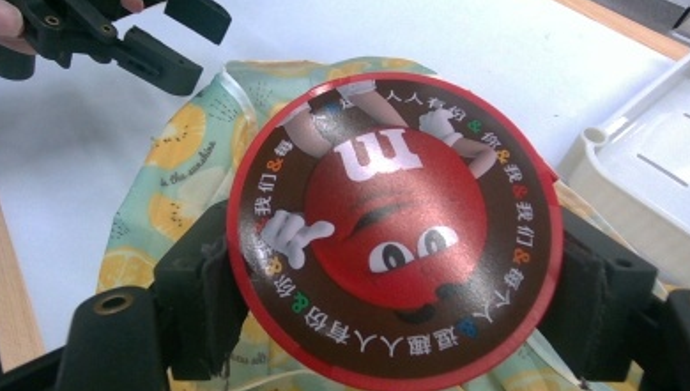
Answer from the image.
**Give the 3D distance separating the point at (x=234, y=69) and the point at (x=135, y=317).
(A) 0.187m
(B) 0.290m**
(A)

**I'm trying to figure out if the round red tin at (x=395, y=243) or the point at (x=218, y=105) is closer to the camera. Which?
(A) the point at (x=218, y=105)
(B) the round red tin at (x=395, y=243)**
(B)

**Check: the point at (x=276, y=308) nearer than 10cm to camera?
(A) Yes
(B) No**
(A)

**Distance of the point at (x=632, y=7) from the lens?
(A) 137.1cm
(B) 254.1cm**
(A)

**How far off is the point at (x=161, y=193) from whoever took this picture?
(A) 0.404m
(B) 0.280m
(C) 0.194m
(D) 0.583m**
(C)

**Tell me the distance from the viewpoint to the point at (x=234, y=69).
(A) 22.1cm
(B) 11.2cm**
(A)

